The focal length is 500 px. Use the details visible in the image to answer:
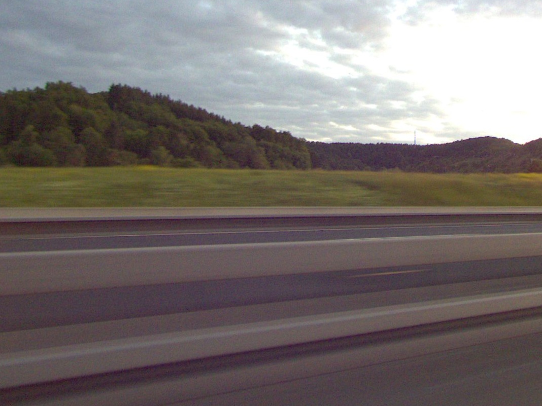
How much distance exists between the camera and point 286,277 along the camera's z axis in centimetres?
306

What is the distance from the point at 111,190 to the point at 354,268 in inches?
1469

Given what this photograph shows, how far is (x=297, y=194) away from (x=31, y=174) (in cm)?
2066

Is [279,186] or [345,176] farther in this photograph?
[345,176]

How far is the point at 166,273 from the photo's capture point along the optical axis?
271cm

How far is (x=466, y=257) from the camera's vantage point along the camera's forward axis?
3.61 metres

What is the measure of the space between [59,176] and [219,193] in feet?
38.5

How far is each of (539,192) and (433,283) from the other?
57.6m

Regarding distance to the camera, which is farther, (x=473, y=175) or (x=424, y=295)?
(x=473, y=175)

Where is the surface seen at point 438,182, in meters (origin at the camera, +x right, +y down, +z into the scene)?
(18.39, -2.18, 53.10)

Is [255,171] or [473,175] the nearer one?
[255,171]

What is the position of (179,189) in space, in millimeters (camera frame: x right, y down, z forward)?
(-7028, -1049, 40376)

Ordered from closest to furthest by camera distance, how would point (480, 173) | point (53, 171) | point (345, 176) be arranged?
point (53, 171), point (345, 176), point (480, 173)

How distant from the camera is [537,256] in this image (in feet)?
12.9

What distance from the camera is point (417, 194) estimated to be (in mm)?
48249

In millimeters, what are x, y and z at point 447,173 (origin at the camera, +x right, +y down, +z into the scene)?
(24602, -3987, 67295)

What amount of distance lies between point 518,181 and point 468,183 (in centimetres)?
825

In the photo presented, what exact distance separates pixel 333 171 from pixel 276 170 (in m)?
7.11

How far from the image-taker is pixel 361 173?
55.5 m

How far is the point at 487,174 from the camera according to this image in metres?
65.3

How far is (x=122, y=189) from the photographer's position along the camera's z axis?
3898cm

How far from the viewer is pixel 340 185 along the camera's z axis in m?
47.3

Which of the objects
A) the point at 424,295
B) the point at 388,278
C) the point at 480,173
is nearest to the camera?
the point at 388,278
